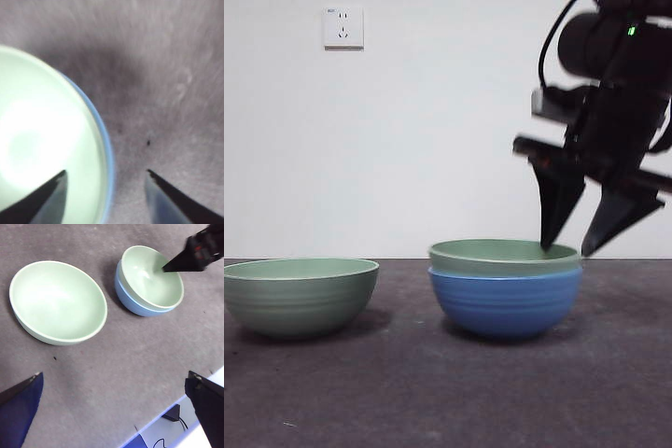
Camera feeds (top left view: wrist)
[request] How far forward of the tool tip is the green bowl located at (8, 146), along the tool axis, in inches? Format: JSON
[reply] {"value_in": 2.8}
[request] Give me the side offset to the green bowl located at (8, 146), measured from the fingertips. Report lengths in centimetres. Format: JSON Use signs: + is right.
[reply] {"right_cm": -8.1}
